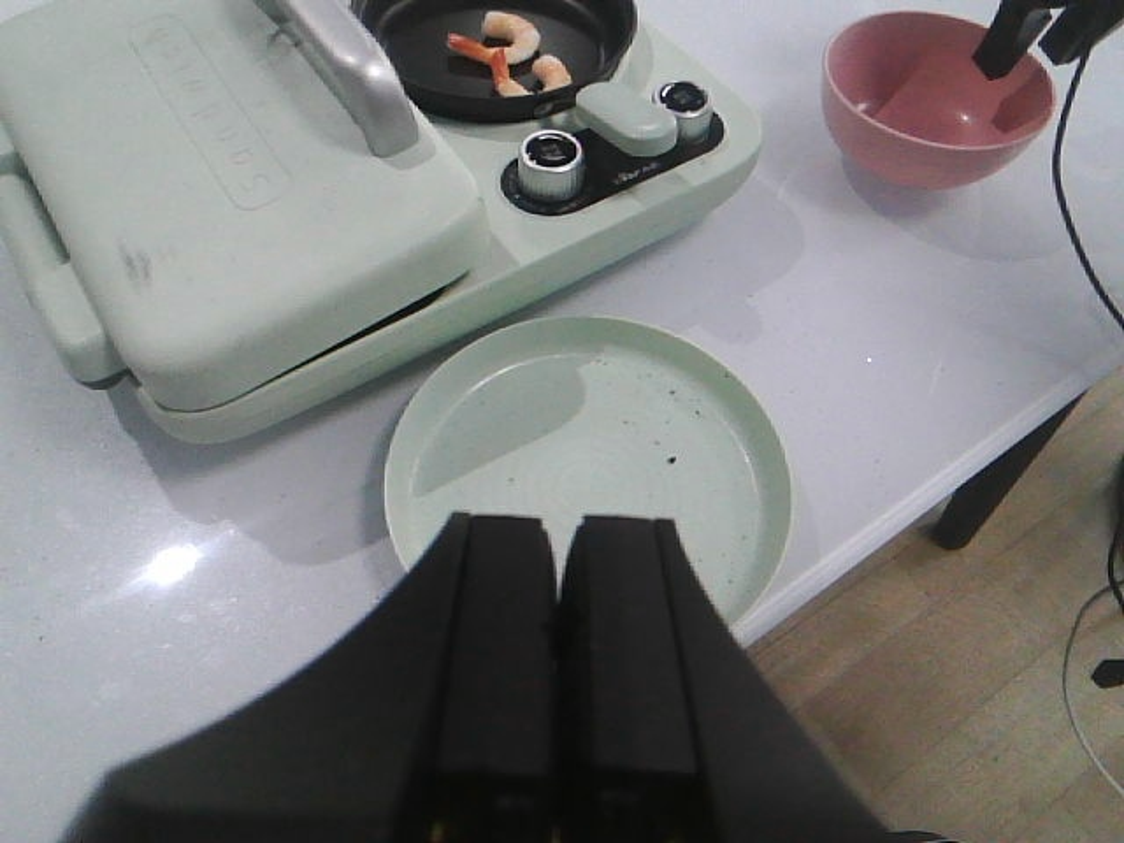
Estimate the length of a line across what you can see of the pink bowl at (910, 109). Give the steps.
Real span ≈ 13.5 cm
Opposite edges: (822, 100), (1052, 100)
Span in the image = 1052 − 822 = 230 px
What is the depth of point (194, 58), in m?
0.413
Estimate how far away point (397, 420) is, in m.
0.427
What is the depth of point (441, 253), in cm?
37.5
